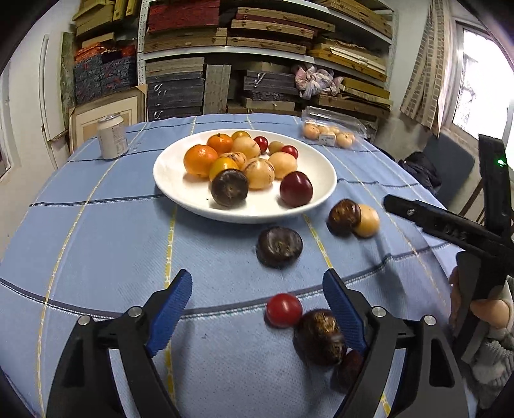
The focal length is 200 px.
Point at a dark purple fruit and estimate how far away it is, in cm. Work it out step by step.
Location: (229, 186)
Edges: (212, 196), (247, 179)
Apparent span = √((247 - 212)² + (196 - 179)²) = 39 px
Actual span ≈ 4.2 cm
Distance from the camera = focal length · actual span / apparent span = 200 · 4.2 / 39 = 21.5 cm
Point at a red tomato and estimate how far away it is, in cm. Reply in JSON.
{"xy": [284, 309], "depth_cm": 13.0}
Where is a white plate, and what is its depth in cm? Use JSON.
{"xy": [263, 206], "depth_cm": 23.3}
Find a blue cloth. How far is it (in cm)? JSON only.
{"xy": [92, 247], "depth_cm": 16.6}
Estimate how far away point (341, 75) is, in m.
1.12
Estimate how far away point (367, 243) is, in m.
0.21
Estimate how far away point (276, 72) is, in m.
1.08
